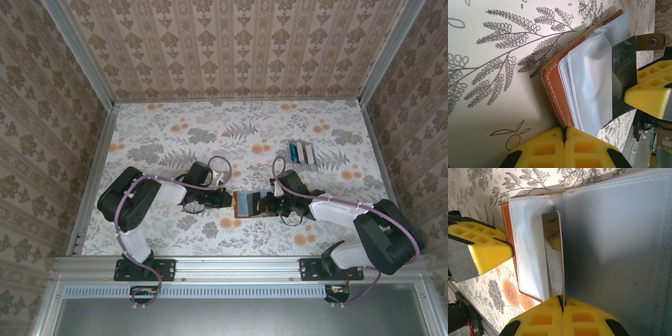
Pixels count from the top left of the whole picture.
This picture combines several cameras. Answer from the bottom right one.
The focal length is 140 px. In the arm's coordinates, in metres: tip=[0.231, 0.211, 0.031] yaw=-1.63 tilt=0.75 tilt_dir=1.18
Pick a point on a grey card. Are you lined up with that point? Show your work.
Grey card: at (553, 248)
Where the gripper would land if lowered vertically: (579, 292)
Error right in the image ≈ -0.006 m
Error up in the image ≈ 0.038 m
Image right, in the arm's axes = (cos(yaw), sin(yaw)) = (cos(-1.63), sin(-1.63)) = (-0.059, -0.998)
Image up, in the arm's axes = (-sin(yaw), cos(yaw)) = (0.998, -0.059)
Move = error right × image right + error up × image up = -0.006 × (-0.059, -0.998) + 0.038 × (0.998, -0.059) = (0.038, 0.004) m
New position = tip + move = (0.231, 0.211) + (0.038, 0.004) = (0.269, 0.215) m
Length of the move = √(0.038² + 0.004²) = 0.038 m
Lined up (within 0.02 m)? 0.038 ≥ 0.02, so no
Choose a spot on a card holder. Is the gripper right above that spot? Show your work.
Card holder: at (506, 220)
Where the gripper would land if lowered vertically: (579, 292)
Error right in the image ≈ -0.080 m
Error up in the image ≈ 0.057 m
Image right, in the arm's axes = (cos(yaw), sin(yaw)) = (cos(-1.63), sin(-1.63)) = (-0.059, -0.998)
Image up, in the arm's axes = (-sin(yaw), cos(yaw)) = (0.998, -0.059)
Move = error right × image right + error up × image up = -0.080 × (-0.059, -0.998) + 0.057 × (0.998, -0.059) = (0.062, 0.076) m
New position = tip + move = (0.231, 0.211) + (0.062, 0.076) = (0.293, 0.287) m
Length of the move = √(0.062² + 0.076²) = 0.098 m
Lined up (within 0.02 m)? 0.098 ≥ 0.02, so no
